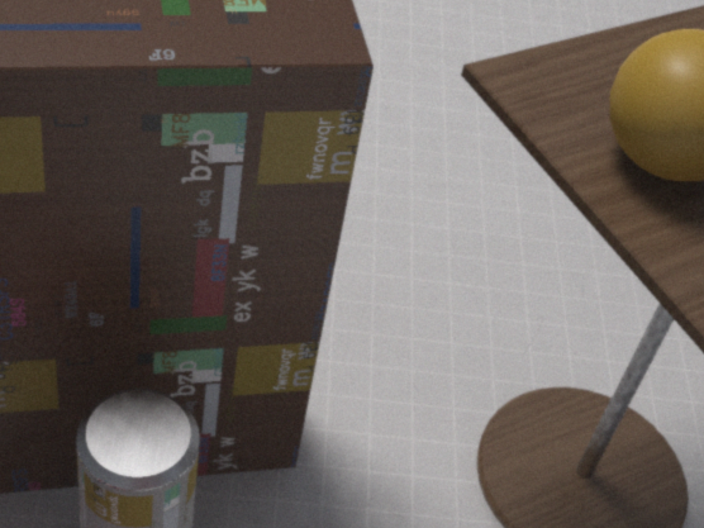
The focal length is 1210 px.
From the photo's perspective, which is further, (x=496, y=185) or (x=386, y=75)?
(x=386, y=75)

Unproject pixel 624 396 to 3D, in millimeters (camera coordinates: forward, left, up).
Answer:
(641, -144, -70)

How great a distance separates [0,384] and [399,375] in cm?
25.5

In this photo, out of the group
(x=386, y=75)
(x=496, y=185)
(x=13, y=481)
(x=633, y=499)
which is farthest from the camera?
(x=386, y=75)

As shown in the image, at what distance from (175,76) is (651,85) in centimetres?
18.1

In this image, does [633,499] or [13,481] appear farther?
[633,499]

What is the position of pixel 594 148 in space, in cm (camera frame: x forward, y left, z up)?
(50.4, -10.0, 4.8)

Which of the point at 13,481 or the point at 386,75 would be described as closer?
the point at 13,481

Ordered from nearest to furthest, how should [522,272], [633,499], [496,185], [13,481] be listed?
1. [13,481]
2. [633,499]
3. [522,272]
4. [496,185]

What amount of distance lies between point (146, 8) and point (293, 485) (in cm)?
30.3

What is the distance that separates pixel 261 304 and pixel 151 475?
0.100 m

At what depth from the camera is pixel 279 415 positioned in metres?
0.643

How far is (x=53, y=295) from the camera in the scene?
539mm

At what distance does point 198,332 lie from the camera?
0.578 metres

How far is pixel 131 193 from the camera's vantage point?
1.646ft

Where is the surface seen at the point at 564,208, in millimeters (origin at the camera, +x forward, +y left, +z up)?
(863, -151, 40)

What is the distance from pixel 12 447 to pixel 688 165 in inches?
14.27

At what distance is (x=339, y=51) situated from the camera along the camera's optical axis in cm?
47.8

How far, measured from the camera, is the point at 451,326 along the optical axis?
0.773 metres

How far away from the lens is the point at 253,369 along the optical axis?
1.994 ft

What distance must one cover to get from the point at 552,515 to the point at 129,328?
267mm

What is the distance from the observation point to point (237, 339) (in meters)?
0.588

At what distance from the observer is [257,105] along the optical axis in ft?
1.573
